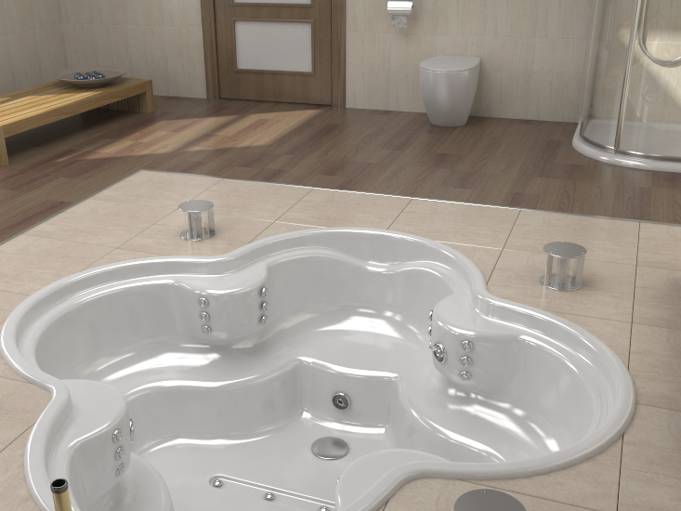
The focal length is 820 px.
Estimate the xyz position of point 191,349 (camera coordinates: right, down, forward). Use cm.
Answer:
(-60, 38, 328)

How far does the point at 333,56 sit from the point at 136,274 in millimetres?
2871

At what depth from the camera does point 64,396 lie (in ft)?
7.55

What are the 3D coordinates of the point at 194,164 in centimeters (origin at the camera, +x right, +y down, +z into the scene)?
(-80, -50, 448)

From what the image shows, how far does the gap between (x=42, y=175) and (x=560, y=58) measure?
10.3ft

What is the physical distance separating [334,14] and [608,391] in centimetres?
370

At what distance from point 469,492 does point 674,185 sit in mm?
2811

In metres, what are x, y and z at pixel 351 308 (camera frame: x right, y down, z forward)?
(0.05, 0.23, 3.57)

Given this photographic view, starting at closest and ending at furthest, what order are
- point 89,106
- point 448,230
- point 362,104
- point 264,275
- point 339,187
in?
point 264,275, point 448,230, point 339,187, point 89,106, point 362,104

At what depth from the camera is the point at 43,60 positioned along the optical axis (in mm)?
6049

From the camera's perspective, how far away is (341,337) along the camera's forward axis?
349 cm

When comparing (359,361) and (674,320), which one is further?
(359,361)

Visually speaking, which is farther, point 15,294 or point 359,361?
point 359,361

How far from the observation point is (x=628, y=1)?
13.8 feet

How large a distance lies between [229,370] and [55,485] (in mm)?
1736

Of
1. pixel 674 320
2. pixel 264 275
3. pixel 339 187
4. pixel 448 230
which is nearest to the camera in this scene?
pixel 674 320

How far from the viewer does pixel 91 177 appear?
168 inches

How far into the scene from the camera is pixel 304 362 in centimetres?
333

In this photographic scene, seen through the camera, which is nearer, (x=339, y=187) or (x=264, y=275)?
(x=264, y=275)

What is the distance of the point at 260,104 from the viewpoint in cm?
583

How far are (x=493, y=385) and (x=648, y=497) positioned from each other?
941 millimetres

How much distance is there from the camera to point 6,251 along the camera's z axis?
132 inches

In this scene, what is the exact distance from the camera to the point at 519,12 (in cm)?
511
